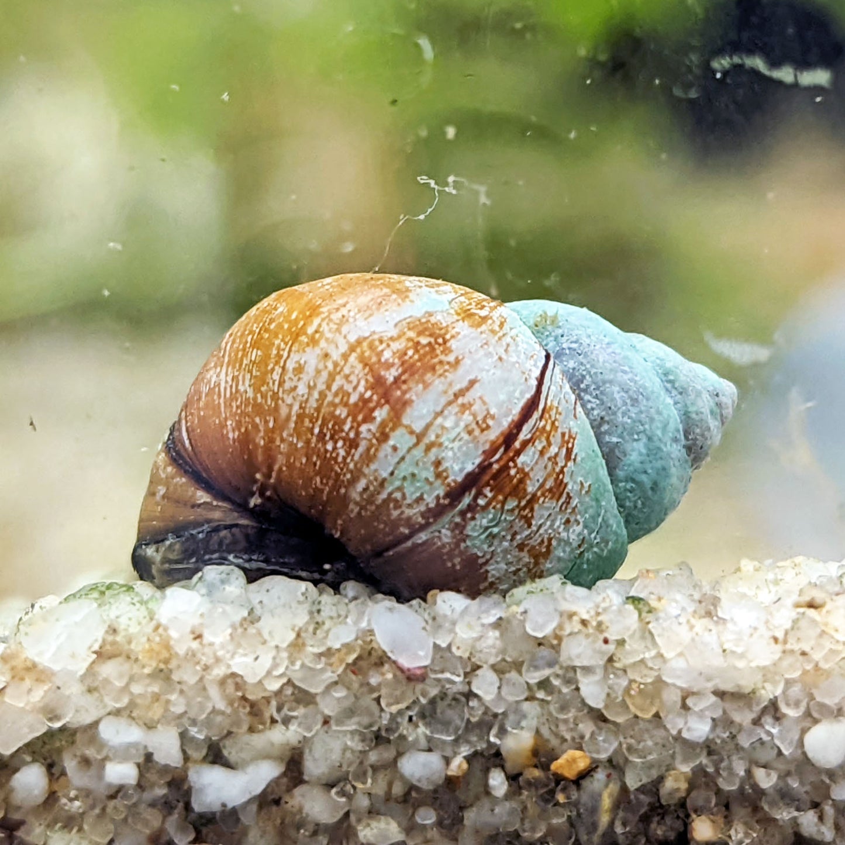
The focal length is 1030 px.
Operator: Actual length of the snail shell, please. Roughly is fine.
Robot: 24 millimeters
